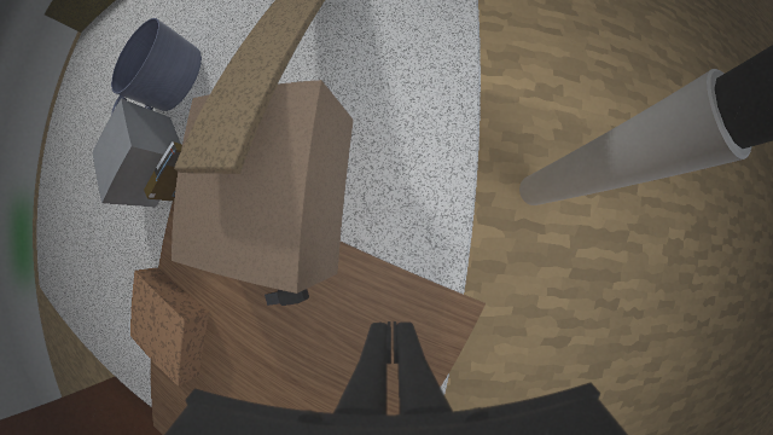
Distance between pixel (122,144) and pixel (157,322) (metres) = 0.15
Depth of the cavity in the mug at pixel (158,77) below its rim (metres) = 0.06
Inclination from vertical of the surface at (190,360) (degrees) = 0
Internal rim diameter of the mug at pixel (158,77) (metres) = 0.08
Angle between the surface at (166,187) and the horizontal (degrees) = 90
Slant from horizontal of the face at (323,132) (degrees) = 90
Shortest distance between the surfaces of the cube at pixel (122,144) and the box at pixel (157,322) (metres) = 0.06
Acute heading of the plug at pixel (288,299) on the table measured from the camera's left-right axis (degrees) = 14
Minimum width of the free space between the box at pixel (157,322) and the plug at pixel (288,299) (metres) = 0.07
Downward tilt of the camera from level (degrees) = 80
